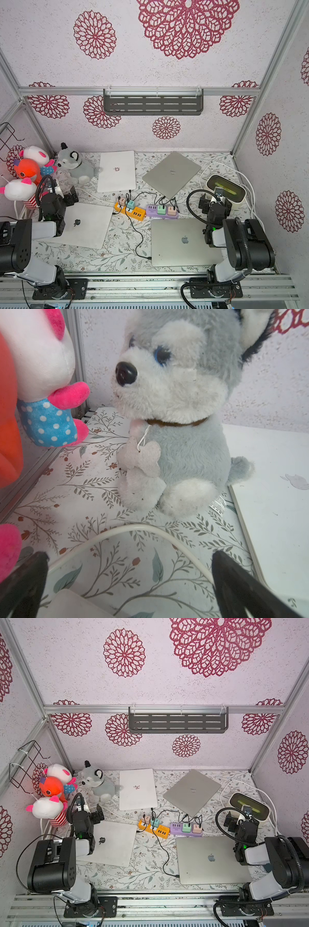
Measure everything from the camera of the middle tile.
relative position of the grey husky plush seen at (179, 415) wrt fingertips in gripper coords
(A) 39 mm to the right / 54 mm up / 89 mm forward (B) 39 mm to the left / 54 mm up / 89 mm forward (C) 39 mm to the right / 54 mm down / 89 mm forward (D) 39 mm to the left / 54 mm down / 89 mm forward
A
